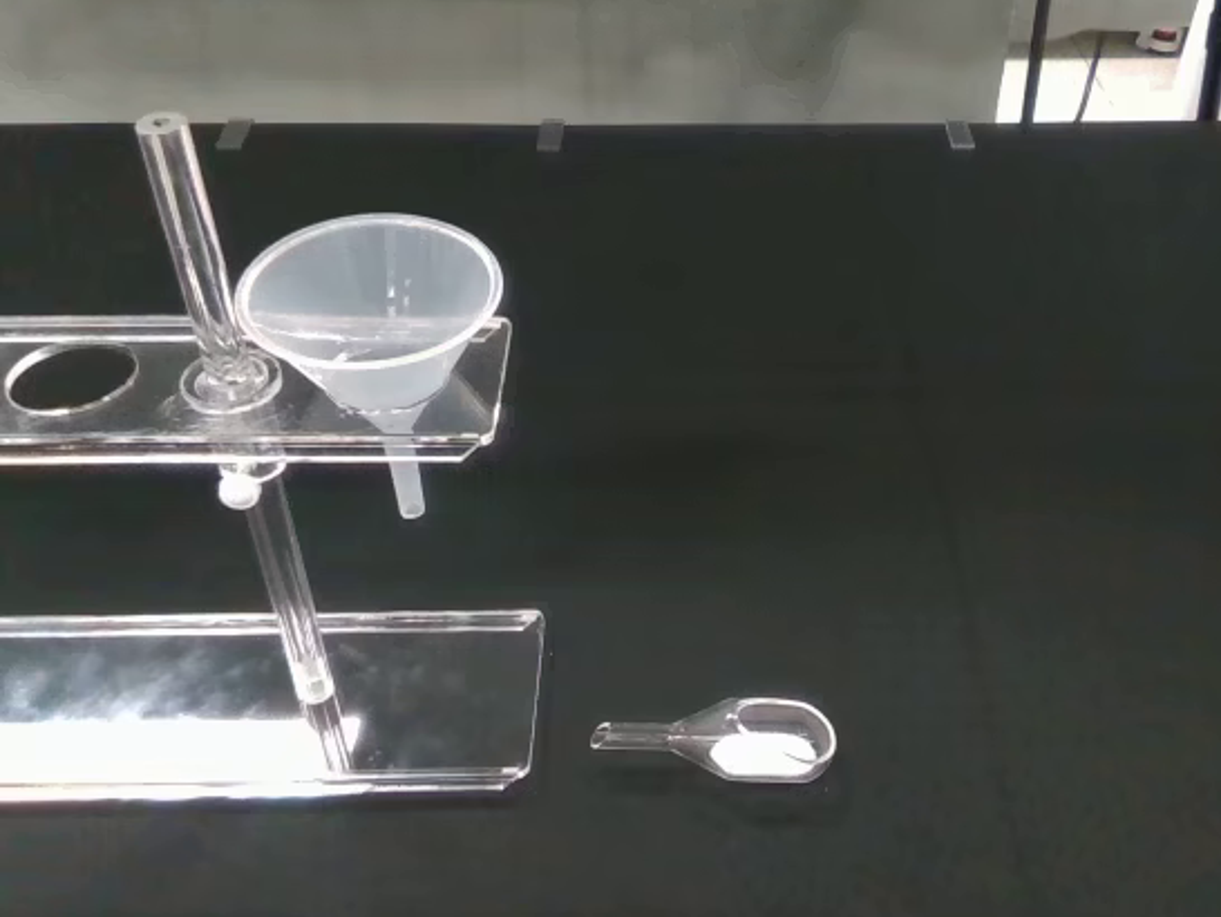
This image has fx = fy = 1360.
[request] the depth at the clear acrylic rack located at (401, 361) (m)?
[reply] 0.465 m
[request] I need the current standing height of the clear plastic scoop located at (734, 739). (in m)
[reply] 0.020 m
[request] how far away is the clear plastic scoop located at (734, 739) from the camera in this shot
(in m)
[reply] 0.601 m
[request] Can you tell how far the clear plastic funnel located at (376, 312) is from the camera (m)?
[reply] 0.527 m
